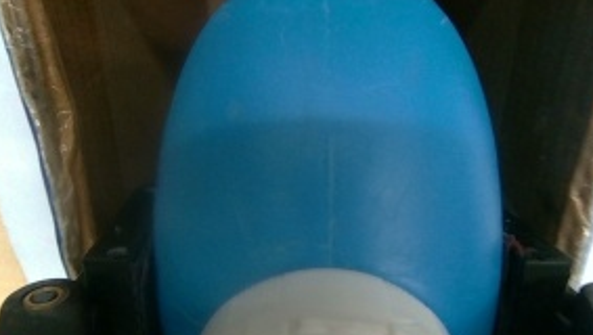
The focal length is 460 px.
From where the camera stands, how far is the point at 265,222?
0.07 meters

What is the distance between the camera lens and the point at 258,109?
2.80 inches

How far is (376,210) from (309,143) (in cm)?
1.4

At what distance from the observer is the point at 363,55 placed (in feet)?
0.24

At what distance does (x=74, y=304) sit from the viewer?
6.6 centimetres

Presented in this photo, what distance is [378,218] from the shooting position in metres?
0.07

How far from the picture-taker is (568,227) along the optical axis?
0.09 metres

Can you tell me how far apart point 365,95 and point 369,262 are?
1.01 inches

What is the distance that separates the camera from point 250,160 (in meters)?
0.07

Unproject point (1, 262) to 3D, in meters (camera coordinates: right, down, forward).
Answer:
(-0.254, 0.082, 0.368)

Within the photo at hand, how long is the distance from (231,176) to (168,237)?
16 mm

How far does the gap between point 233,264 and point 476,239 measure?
0.04 meters

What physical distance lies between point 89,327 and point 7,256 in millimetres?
376

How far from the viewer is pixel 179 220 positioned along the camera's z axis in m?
0.07

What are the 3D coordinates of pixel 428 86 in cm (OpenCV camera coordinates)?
(2.1, -1.3, 7.5)

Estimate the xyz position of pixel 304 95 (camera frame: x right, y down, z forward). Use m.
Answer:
(0.001, -0.011, 0.071)

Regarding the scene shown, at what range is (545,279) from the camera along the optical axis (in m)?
0.08
